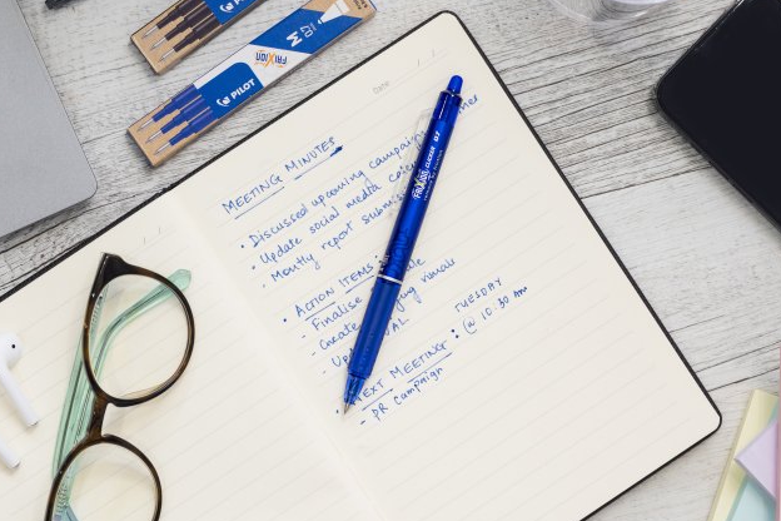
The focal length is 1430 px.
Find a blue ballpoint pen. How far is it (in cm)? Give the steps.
Location: (402, 242)
Endpoints: (346, 412), (458, 75)
Span in the image = √((458 − 346)² + (412 − 75)²) = 355 px
True span ≈ 14.3 cm
Depth = focal length × true span / span in the image = 1430 × 14.3 / 355 = 57.6 cm
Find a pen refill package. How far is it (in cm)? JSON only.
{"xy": [252, 70], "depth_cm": 59.4}
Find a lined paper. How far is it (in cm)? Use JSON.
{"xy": [284, 317], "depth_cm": 58.3}
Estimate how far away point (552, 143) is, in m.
0.600
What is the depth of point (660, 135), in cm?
59.9
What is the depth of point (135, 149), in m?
0.595
